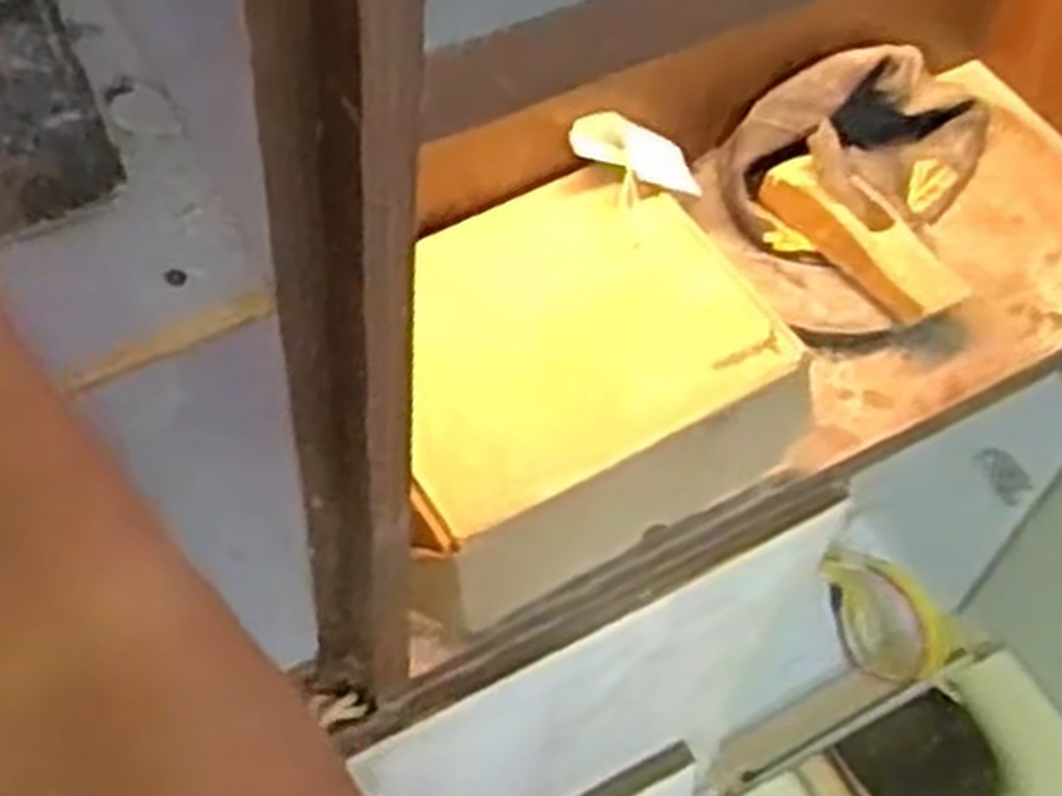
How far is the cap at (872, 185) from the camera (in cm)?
100.1
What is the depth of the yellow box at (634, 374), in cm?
89.9
